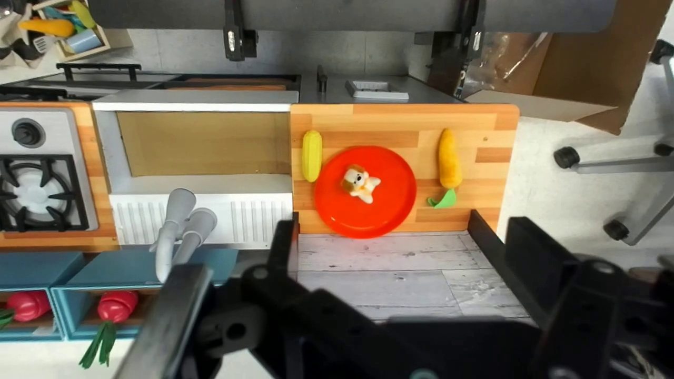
Depth estimate for the white rectangular sink at [195, 107], please.
Answer:
66.0cm
Is the small white-and-tan toy dog at [360, 183] out past 30cm from the camera?
Answer:
yes
Estimate, in the real 3D scene, the distance from the white rectangular sink at [195, 107] to the tapering orange-yellow toy carrot at [449, 160].
Answer:
43.8cm
Can you tell how far the round red plate at [387, 207] is from the camera?
Answer:
68.0cm
Which one is more in the foreground, pixel [291, 356] or the tapering orange-yellow toy carrot at [449, 160]?
Answer:
pixel [291, 356]
